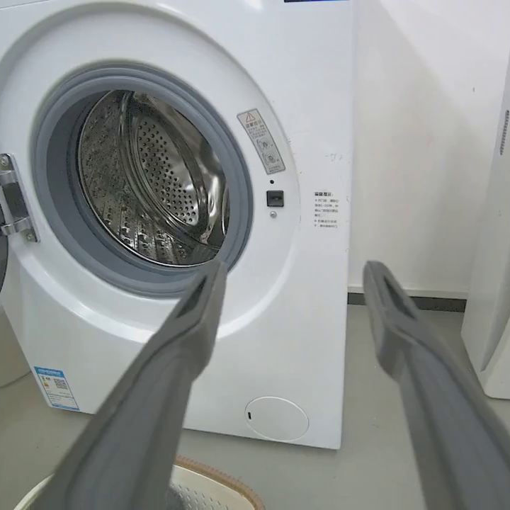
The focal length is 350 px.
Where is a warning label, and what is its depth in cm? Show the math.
Pixel: (250, 117)
Edges: (246, 111), (278, 172)
Apparent span = √((278 - 246)² + (172 - 111)²) = 69 px
Real span ≈ 8.1 cm
Depth = focal length × real span / apparent span = 350 × 8.1 / 69 = 41.1 cm
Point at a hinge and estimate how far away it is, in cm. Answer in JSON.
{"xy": [4, 181], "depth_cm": 49.7}
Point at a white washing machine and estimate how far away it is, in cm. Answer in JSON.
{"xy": [149, 115], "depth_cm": 82.3}
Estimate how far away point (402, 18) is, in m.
0.758
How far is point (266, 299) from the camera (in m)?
0.511
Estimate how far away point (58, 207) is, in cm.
52.5
